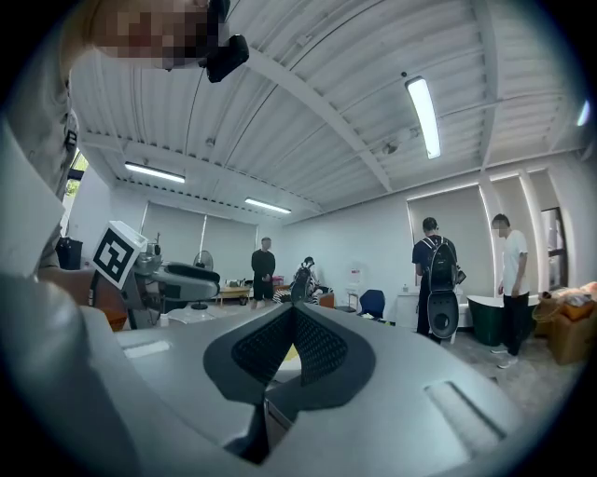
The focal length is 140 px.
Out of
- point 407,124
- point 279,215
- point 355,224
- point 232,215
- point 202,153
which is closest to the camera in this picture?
point 407,124

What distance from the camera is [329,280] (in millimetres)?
3414

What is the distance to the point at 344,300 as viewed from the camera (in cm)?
300.0

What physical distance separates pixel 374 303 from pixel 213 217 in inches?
179.40

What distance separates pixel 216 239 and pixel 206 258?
826mm

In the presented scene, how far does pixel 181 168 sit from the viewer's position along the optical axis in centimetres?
209.4

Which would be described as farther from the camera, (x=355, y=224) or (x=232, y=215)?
(x=232, y=215)

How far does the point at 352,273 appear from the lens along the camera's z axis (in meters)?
2.806

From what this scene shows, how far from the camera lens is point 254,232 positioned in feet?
15.265

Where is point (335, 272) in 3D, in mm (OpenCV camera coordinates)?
(915, 903, 3338)

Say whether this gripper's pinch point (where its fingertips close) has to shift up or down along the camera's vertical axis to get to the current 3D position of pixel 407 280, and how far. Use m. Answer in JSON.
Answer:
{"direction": "down", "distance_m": 0.788}

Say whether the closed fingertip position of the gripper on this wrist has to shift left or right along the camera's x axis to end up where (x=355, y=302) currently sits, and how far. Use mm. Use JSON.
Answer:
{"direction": "right", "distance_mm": 1079}

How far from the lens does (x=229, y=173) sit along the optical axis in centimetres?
226.9

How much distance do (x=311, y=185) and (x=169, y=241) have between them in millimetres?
3951

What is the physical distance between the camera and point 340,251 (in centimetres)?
336.0

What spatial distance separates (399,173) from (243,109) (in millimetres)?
2661

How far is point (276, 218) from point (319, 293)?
3.153 metres

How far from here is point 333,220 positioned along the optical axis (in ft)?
11.996

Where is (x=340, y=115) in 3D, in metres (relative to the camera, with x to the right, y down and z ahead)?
(0.482, -1.350, 1.266)

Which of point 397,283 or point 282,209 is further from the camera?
point 282,209

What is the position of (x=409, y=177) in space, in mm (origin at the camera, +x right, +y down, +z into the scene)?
(2110, -1113, 2162)

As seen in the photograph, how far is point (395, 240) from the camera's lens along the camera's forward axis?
246.4 centimetres

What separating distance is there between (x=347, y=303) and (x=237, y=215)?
3.942 m

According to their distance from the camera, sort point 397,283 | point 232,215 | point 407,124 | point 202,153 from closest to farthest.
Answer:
point 407,124 → point 202,153 → point 397,283 → point 232,215

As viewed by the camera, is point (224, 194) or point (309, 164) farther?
point (224, 194)

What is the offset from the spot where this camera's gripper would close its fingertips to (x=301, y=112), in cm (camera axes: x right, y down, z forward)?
(4.8, -142.5, 116.0)

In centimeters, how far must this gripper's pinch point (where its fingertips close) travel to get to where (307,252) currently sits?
407.3
